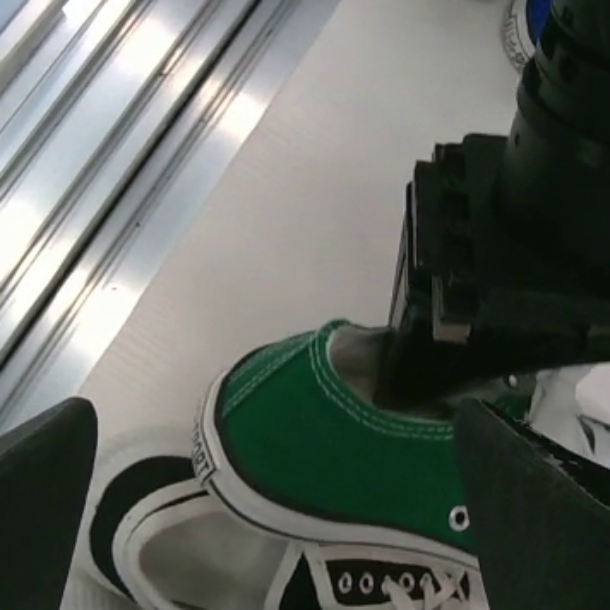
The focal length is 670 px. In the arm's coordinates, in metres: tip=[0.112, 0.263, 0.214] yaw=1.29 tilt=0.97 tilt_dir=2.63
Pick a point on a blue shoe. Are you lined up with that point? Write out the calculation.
Blue shoe: pixel (532, 11)
Where the gripper would land, going straight down: (146, 388)
Error right in the image: about 0.219 m
Error up in the image: about 0.227 m
Image right, in the arm's axes = (cos(yaw), sin(yaw)) = (cos(1.29), sin(1.29)) = (0.277, 0.961)
Image up, in the arm's axes = (-sin(yaw), cos(yaw)) = (-0.961, 0.277)
Move = error right * image right + error up * image up = 0.219 * (0.277, 0.961) + 0.227 * (-0.961, 0.277) = (-0.157, 0.273) m
New position = tip + move = (0.112, 0.263) + (-0.157, 0.273) = (-0.045, 0.536) m
Distance to move = sqrt((-0.157)^2 + 0.273^2) = 0.315 m
Lined up (within 0.02 m)? 0.315 >= 0.02, so no
